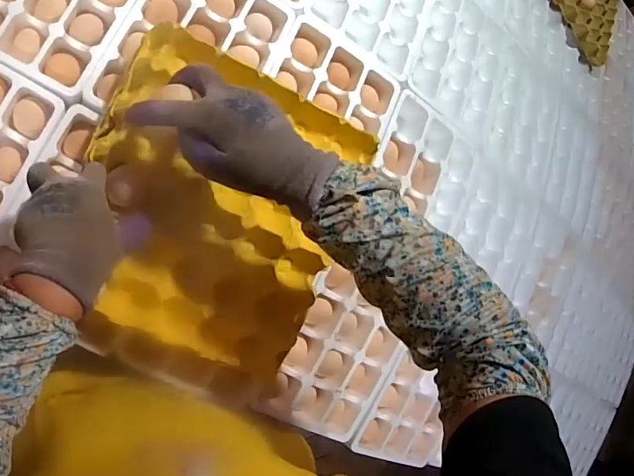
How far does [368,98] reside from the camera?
0.679 meters

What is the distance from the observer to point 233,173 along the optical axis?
366 millimetres

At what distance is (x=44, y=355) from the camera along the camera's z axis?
0.945 ft

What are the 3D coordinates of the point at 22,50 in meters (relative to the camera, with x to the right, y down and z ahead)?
(-0.335, -0.218, 0.462)

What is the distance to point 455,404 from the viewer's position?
0.342 meters

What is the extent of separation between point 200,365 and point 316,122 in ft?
1.015

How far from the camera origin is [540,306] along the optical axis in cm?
90.9

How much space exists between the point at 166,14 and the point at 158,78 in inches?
5.98

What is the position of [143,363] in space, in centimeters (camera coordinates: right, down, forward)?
(-19.8, 15.4, 54.7)

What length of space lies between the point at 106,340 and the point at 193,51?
34.0 cm

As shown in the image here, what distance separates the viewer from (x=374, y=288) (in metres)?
0.394

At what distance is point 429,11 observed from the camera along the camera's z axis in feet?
2.342

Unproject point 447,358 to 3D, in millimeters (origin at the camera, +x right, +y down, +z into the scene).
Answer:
(108, 95, 372)

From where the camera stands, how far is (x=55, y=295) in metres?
0.291

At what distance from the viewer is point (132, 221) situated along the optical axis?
406 mm

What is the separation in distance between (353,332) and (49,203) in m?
0.457

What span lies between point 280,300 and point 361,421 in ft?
0.936
